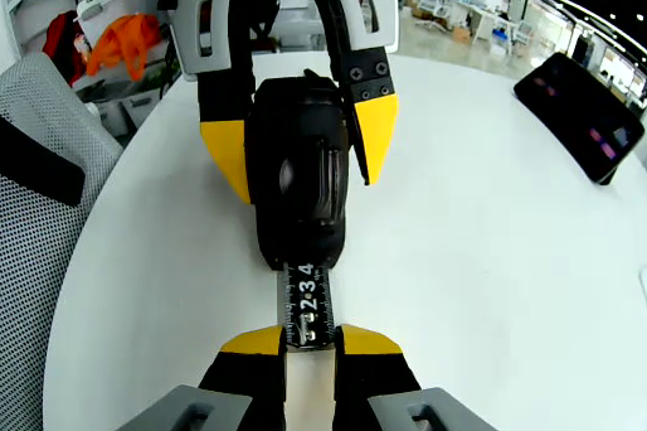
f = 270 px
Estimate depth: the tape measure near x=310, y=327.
115 millimetres.
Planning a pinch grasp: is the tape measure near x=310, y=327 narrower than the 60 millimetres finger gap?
Yes.
